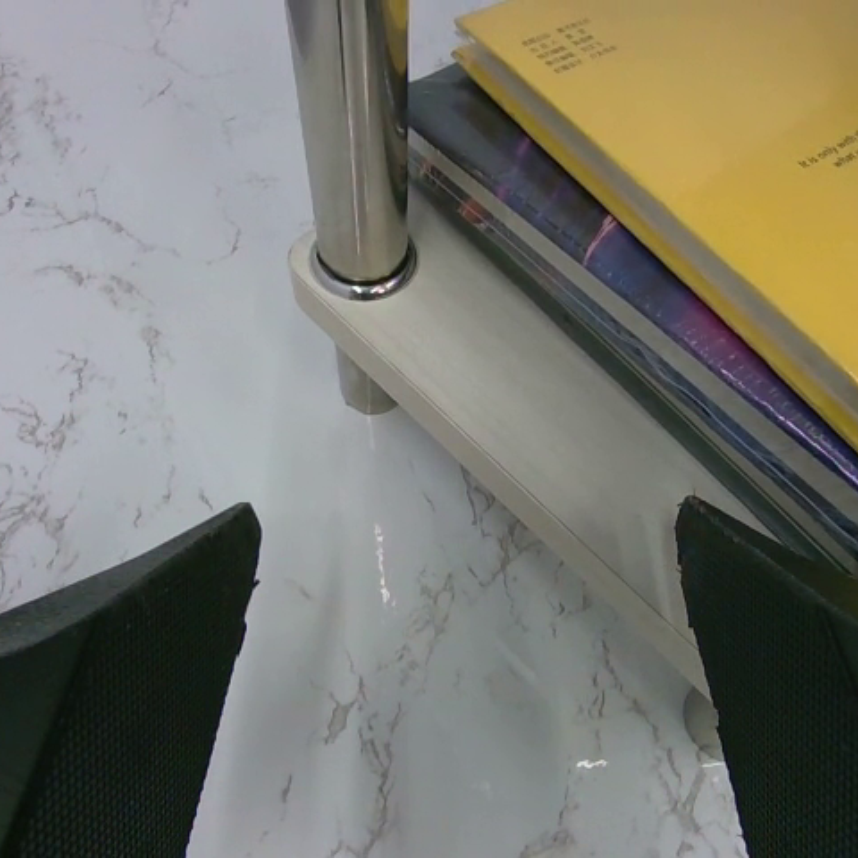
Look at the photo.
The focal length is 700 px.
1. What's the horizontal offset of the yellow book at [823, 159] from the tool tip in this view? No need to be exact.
Right: 3 inches
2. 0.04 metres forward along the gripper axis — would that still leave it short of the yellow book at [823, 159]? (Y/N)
Y
